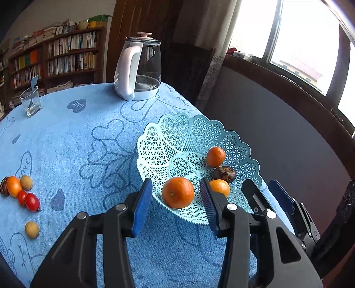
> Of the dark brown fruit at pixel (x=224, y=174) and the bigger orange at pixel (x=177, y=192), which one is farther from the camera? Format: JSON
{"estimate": "dark brown fruit"}
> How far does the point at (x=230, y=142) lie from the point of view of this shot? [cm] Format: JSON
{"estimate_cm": 27.3}
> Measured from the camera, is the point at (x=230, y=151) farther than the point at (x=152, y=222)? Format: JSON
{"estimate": true}
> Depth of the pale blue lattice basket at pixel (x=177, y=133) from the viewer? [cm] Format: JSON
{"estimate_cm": 27.2}
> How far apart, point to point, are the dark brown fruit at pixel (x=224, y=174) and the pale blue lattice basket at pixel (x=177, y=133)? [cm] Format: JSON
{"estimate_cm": 12.1}
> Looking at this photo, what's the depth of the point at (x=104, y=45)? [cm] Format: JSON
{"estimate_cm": 112.4}
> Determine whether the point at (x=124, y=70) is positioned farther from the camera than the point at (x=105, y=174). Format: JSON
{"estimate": true}
